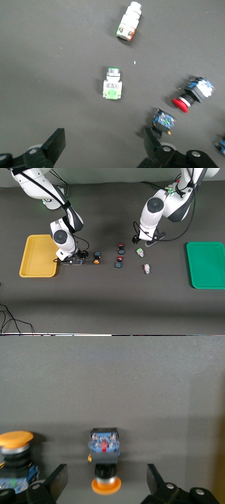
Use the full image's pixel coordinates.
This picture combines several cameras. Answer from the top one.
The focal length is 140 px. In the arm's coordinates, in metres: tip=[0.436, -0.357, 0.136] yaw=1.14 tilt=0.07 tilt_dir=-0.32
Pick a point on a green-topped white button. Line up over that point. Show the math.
Green-topped white button: pixel (112, 84)
Where the gripper would land: (108, 103)
Offset right in the picture ≈ 0.010 m
Offset up in the picture ≈ 0.048 m
Picture right, in the arm's axes = (cos(yaw), sin(yaw)) = (cos(1.14), sin(1.14)) = (0.418, 0.909)
Picture up, in the arm's axes = (-sin(yaw), cos(yaw)) = (-0.909, 0.418)
Move = offset right × picture right + offset up × picture up = 0.010 × (0.418, 0.909) + 0.048 × (-0.909, 0.418) = (-0.039, 0.029) m
Goal = tip + move = (0.436, -0.357) + (-0.039, 0.029) = (0.397, -0.328) m
Distance to move = √((-0.039)² + 0.029²) = 0.049 m
Lined up already (within 0.02 m)? 0.049 ≥ 0.02, so no
